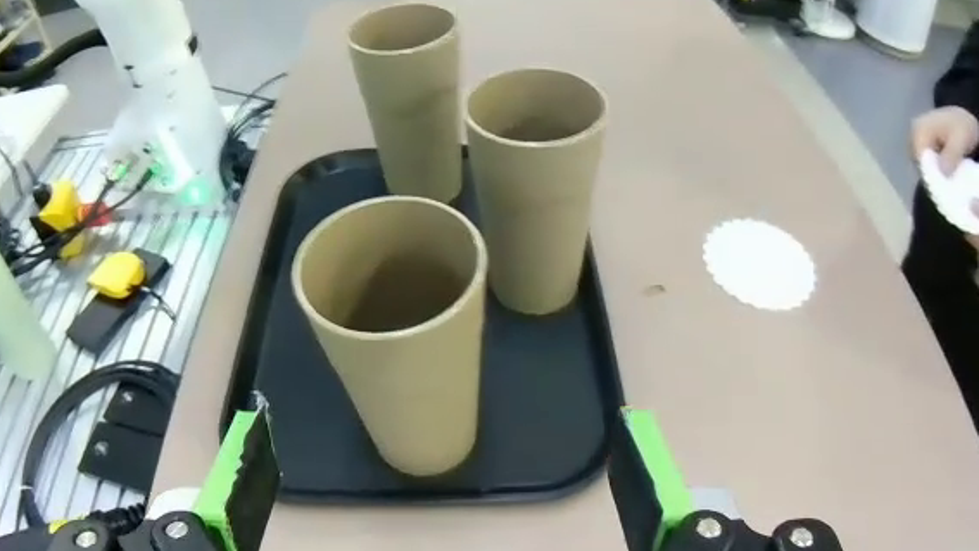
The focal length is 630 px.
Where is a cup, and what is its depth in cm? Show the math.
Position in the image: (536, 121)
Edges: (536, 69), (536, 313)
Span in pixels = 313 − 69 = 244 px
Physical span ≈ 16.9 cm
Depth = focal length × physical span ÷ span in pixels = 630 × 16.9 ÷ 244 = 43.6 cm
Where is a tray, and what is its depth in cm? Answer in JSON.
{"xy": [551, 392], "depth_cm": 40.1}
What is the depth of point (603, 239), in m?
0.496
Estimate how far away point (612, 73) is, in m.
0.671
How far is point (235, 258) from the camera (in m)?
0.519
